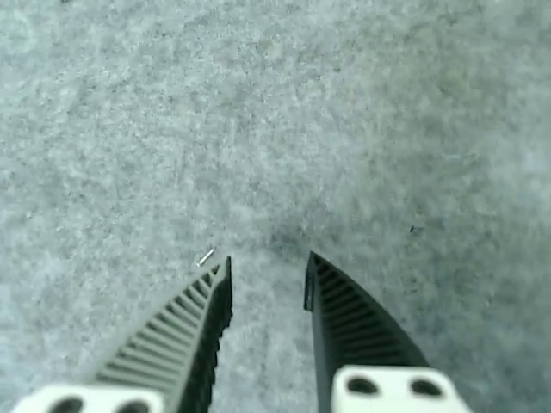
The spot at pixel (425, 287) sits 6 inches from the camera.
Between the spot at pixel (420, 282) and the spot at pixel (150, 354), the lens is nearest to the spot at pixel (150, 354).
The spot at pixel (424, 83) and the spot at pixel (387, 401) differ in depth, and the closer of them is the spot at pixel (387, 401).
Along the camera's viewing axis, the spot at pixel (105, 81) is 7 inches out.
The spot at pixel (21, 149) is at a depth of 7 inches.
